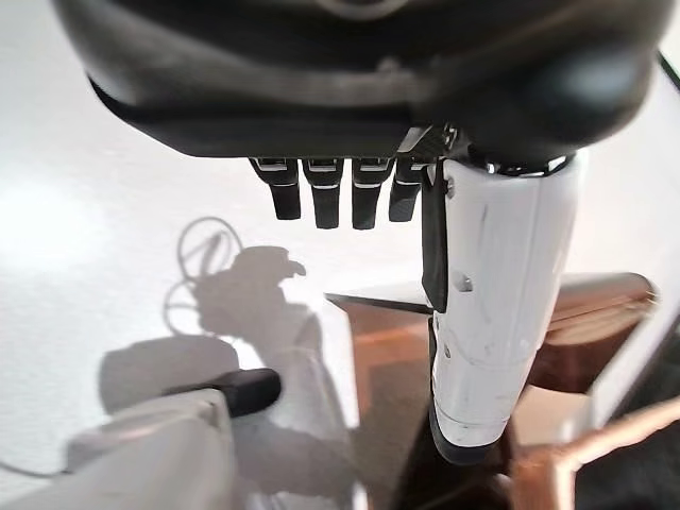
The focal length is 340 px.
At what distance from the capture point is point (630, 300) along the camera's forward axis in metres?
0.37

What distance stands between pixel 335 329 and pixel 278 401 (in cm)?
14.5

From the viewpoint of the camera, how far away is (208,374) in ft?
1.75

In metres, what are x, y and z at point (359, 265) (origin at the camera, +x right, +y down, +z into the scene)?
(0.020, 0.028, 0.657)

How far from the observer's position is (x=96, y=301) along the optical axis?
51.3 cm

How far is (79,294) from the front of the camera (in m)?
0.51

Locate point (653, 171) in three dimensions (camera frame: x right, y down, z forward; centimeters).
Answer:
(93.1, -24.1, 104.7)

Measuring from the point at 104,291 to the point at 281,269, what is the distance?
264mm

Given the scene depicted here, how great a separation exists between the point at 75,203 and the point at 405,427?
0.65 metres

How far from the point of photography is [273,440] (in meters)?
0.54

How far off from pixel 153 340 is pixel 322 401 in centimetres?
28.2

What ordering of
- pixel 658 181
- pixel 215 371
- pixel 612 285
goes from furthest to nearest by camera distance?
pixel 658 181 > pixel 215 371 > pixel 612 285

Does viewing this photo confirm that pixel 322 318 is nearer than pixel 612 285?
No

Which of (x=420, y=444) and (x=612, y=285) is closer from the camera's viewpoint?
(x=612, y=285)

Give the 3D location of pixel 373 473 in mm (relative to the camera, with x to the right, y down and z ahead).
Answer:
(41, 372, 576)

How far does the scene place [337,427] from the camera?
575 mm

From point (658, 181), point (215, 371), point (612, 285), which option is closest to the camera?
point (612, 285)

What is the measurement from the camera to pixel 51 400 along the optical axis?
47.3 cm

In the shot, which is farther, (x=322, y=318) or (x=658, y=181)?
(x=658, y=181)

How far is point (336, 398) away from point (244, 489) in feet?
0.60

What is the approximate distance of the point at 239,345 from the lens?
1.831 feet

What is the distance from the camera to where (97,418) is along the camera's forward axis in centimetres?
48.3

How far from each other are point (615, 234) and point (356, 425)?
84.0cm
